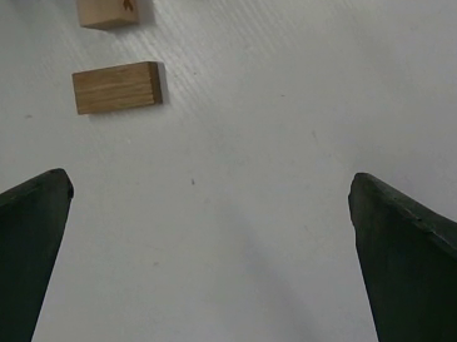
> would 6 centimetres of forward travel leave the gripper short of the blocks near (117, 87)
yep
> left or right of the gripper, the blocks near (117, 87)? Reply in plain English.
The lateral correction needed for the blocks near (117, 87) is to the left.
